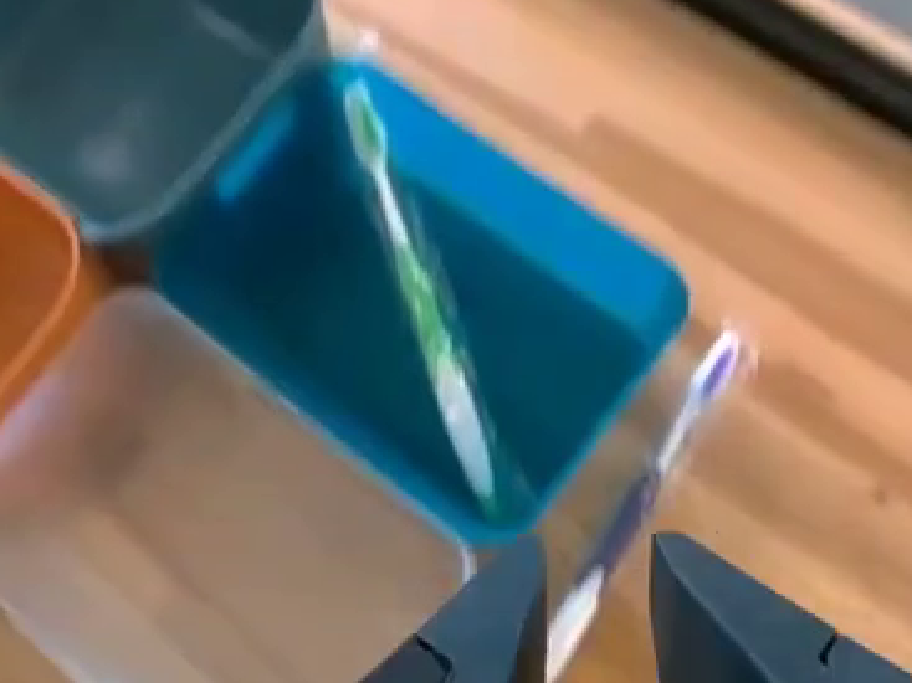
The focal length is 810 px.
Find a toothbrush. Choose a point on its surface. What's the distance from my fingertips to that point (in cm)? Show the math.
Where the fingertips would meet: pixel (611, 563), depth ≈ 10.9 cm
Toothbrush: pixel (485, 470), depth ≈ 34.4 cm
Forward = object depth - fingertip depth = 34.4 - 10.9 = 23.5 cm
Right of the fingertips ≈ -3.1 cm
Down from the fingertips ≈ 0.0 cm
Total distance = √(forward² + right² + down²) = √(23.5² + (-3.1)² + 0.0²) = 23.7 cm
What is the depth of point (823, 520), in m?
0.344
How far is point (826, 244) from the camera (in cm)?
36.6
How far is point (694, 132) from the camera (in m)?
0.382
